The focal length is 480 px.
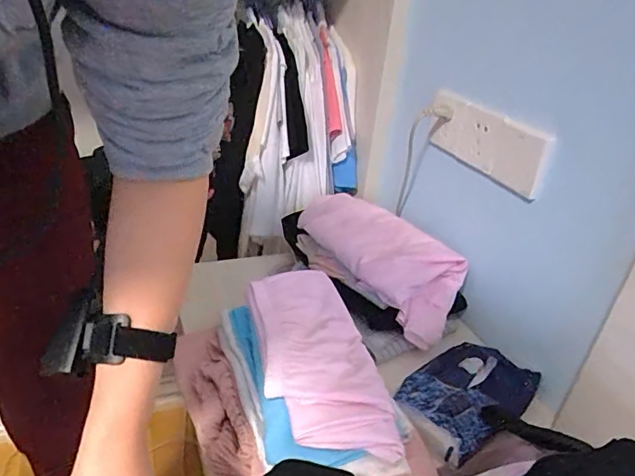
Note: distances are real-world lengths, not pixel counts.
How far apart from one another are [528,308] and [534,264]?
0.217ft

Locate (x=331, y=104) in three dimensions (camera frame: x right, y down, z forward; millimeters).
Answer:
(28, -261, 938)

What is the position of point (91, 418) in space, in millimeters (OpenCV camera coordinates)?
(-157, 125, 334)

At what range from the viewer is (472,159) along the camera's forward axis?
715mm

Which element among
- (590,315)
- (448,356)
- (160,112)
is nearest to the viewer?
(160,112)

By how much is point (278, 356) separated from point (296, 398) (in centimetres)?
5.8

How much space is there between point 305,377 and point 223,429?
0.364 feet

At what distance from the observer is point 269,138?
933 millimetres

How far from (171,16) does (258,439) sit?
41.7 cm

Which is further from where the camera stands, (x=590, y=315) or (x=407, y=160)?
(x=407, y=160)

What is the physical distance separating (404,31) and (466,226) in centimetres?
34.6

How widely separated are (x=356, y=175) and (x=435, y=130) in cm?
24.5

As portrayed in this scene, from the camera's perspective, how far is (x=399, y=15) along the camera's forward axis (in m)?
0.819

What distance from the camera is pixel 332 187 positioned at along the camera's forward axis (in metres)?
1.015

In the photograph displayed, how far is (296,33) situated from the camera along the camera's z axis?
951 millimetres

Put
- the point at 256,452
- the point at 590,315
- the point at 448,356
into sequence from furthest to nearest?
1. the point at 448,356
2. the point at 590,315
3. the point at 256,452

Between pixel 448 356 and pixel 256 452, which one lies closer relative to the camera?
pixel 256 452

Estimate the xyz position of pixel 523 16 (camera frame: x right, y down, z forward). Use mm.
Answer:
(261, -280, 609)

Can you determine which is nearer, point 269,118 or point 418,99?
point 418,99

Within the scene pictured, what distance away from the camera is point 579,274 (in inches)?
22.48

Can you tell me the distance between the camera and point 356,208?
0.858 m

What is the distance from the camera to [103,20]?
26.4cm

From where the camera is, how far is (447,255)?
0.744 m
